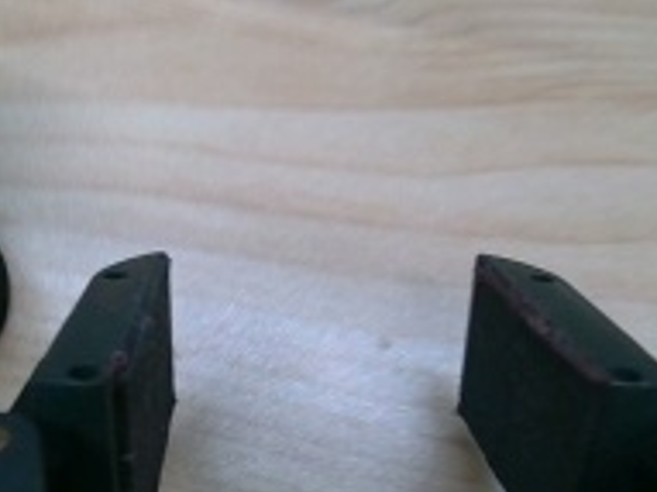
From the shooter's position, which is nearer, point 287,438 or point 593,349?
point 593,349

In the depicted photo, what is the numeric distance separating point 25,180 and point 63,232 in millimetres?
15

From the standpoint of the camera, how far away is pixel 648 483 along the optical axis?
0.229 ft

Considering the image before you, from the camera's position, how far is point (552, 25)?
0.161 m

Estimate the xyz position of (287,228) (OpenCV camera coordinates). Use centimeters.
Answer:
(-0.8, -0.3, 13.1)

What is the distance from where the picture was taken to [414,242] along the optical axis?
5.15 inches

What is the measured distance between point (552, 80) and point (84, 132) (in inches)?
3.63

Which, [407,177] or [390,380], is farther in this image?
[407,177]

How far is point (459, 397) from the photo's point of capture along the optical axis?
0.116 metres

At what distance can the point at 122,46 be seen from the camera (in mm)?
154

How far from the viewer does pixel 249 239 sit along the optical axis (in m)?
0.130

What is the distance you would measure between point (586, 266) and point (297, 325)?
50 millimetres

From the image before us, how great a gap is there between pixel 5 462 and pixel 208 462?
53mm

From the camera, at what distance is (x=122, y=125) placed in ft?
0.469

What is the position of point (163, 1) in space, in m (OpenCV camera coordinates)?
(-0.036, -0.053, 0.162)

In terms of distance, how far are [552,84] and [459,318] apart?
56mm

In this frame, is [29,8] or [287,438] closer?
[287,438]

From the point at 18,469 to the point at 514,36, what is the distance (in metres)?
0.134

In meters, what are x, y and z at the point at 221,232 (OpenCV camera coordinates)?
(-0.019, -0.002, 0.131)

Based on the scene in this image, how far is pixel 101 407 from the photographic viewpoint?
0.214 ft

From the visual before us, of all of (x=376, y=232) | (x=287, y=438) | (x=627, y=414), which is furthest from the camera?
(x=376, y=232)

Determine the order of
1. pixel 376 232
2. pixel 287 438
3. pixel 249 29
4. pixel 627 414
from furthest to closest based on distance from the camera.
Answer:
pixel 249 29, pixel 376 232, pixel 287 438, pixel 627 414

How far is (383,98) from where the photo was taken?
14.9 centimetres
